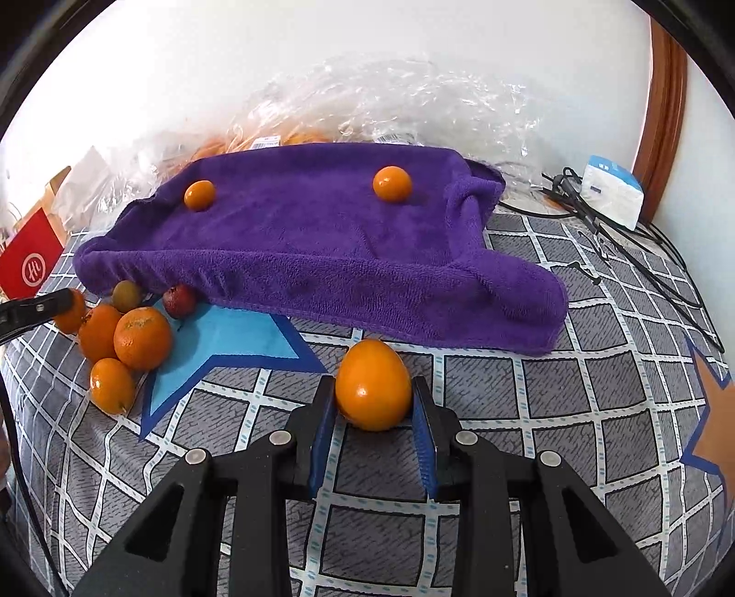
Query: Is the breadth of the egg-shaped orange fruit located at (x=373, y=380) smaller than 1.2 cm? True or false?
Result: False
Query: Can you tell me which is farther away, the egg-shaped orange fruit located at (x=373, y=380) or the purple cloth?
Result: purple cloth
